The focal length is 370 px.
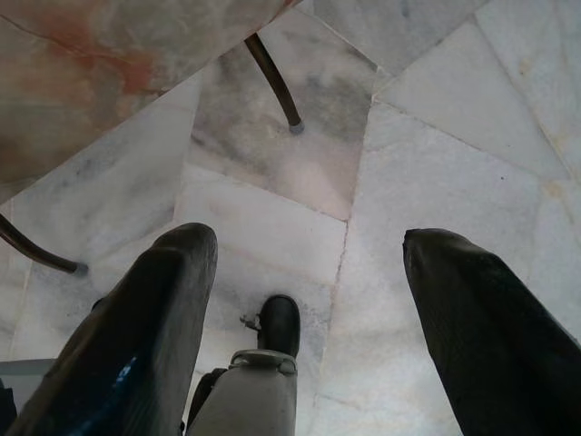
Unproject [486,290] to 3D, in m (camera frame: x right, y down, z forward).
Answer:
(0.036, 0.014, 0.067)

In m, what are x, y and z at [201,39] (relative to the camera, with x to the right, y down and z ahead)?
(-0.093, -0.186, 0.388)

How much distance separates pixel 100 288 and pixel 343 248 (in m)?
0.448

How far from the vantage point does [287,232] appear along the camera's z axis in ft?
2.178

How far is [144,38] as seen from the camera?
336 mm

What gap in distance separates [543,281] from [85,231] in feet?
2.770

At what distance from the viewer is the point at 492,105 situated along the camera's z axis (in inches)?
27.02

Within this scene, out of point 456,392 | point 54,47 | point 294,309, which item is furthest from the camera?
point 294,309

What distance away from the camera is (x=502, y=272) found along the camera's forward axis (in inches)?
2.73

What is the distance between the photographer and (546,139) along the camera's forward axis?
0.682 metres

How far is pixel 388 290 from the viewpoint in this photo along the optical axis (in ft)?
2.138

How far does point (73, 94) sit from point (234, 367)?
29.7cm

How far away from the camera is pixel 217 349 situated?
25.57 inches

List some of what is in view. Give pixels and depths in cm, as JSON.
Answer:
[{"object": "pale tiled floor", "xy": [436, 117], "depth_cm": 68.2}]

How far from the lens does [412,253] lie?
98 millimetres

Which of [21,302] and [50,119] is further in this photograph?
[21,302]

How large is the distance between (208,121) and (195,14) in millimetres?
339

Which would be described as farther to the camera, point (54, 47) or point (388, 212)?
point (388, 212)
